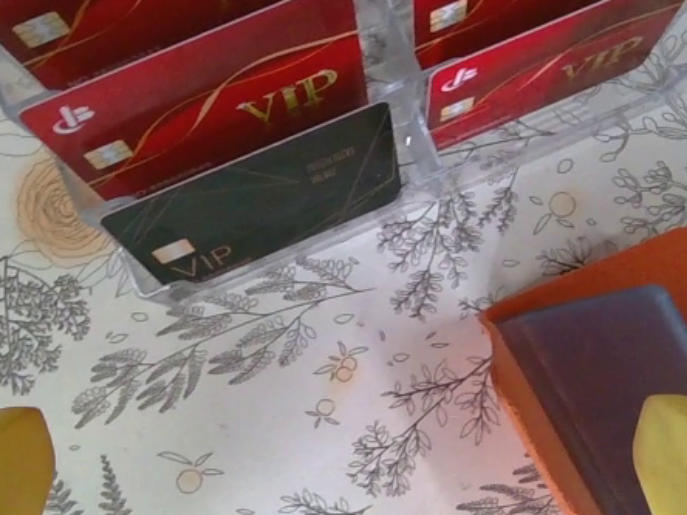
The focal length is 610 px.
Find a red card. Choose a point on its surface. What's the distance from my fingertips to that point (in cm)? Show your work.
Where the fingertips would meet: at (341, 431), depth ≈ 9.4 cm
Red card: at (257, 79), depth ≈ 15.9 cm
Forward = object depth - fingertip depth = 15.9 - 9.4 = 6.5 cm
Right of the fingertips ≈ -2.1 cm
Down from the fingertips ≈ -6.9 cm
Distance = √(forward² + right² + down²) = √(6.5² + (-2.1)² + (-6.9)²) = 9.7 cm
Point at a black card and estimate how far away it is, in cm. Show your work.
Pixel: (291, 190)
Opposite edges: (133, 256), (396, 148)
Size in the image = √((396 - 133)² + (256 - 148)²) = 284 px
Actual size ≈ 8.4 cm
Depth = focal length × actual size / size in the image = 610 × 8.4 / 284 = 18.0 cm
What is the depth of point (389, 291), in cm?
20.9
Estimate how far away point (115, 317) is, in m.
0.21
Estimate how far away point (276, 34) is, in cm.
14.8
